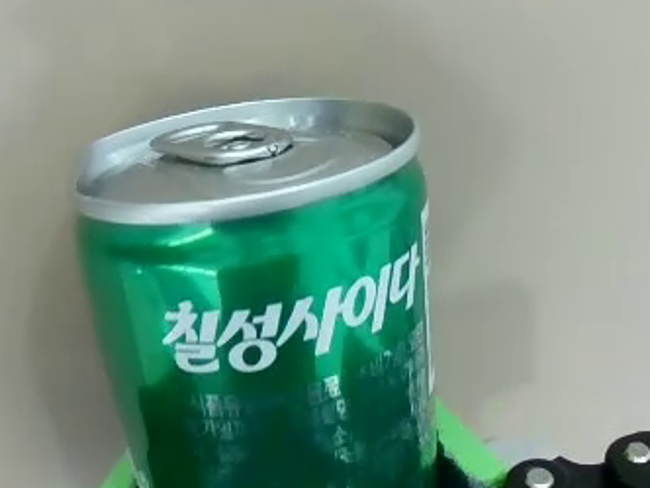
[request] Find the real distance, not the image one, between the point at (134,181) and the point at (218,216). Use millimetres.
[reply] 19
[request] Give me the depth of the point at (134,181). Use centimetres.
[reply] 9.6
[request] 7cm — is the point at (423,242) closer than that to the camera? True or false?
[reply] false
